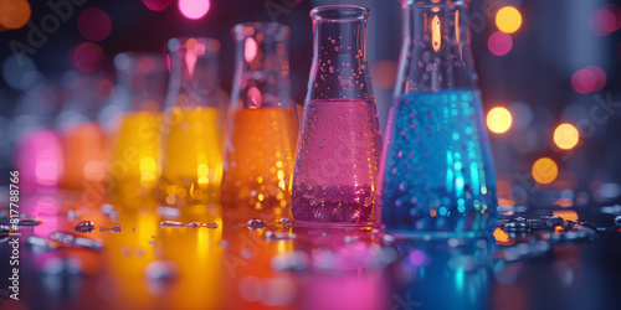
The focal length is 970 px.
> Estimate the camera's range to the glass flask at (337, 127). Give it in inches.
The glass flask at (337, 127) sits about 23.6 inches away.
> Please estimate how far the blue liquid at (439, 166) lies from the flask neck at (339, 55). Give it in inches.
4.2 inches
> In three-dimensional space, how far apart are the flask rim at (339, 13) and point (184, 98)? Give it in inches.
My estimate is 8.9 inches.
